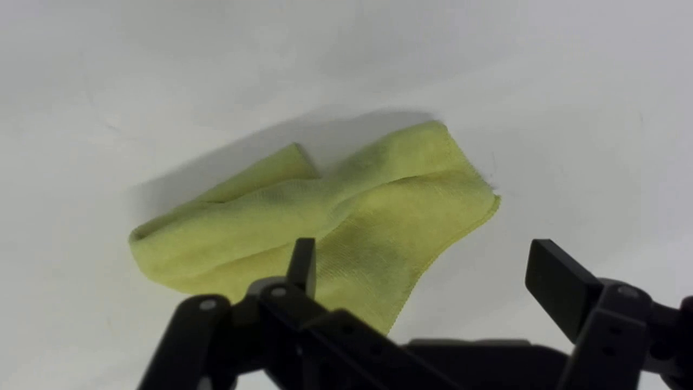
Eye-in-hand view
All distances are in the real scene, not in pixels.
Operator: How far is it from the spot at 629,109 over to the spot at 594,15? Tell me briefly.
Robot: Straight line: 7.6 cm.
Operator: Please report the distance between the lens and the spot at 223,272. Tell me briefly.
Robot: The spot at 223,272 sits about 26.7 cm away.
Operator: Can you tell me which is farther away, the spot at 355,213 or the spot at 541,242? Tell me briefly.
Robot: The spot at 355,213 is further.
Operator: Which has the larger depth value, the spot at 629,109 or the spot at 102,192? Tell me briefly.
Robot: The spot at 629,109 is the farther one.
